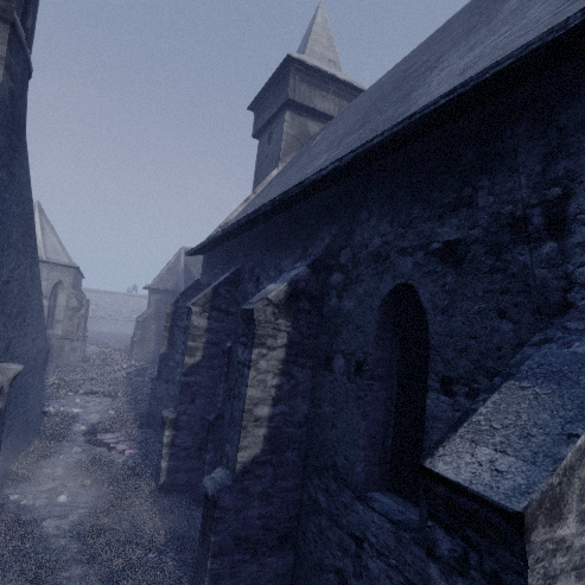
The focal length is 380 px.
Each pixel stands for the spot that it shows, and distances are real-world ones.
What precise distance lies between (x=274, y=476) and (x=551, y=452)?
4.60 metres

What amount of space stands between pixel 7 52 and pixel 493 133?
310 inches

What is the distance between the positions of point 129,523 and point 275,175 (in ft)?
41.7

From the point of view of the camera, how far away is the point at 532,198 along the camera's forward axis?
3.40 metres

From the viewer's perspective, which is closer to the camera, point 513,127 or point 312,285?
point 513,127

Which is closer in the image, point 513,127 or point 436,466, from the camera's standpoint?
point 436,466

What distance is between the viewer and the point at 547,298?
10.4 feet

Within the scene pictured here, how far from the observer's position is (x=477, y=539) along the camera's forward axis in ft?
6.96

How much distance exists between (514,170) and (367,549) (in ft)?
14.5

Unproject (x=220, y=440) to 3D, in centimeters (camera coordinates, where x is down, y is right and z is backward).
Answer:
(388, -191, -974)

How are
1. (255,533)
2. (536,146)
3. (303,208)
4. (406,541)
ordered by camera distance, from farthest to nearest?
(303,208) → (255,533) → (406,541) → (536,146)

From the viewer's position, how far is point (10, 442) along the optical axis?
9.41 m

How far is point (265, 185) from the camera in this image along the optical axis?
1541cm

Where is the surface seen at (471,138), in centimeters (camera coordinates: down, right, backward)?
(-158, 183, -406)

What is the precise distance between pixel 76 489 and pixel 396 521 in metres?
8.88

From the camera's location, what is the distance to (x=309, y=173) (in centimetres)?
806

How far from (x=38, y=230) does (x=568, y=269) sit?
31.2 m

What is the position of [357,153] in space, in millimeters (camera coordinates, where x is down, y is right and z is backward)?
(-1821, 842, -5099)

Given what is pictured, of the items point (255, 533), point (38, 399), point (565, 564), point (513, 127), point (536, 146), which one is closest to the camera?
point (565, 564)

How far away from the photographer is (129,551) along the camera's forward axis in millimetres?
6601

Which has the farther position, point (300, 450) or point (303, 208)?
point (303, 208)

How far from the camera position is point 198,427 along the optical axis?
9.56 m

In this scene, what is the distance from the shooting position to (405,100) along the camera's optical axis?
620 centimetres
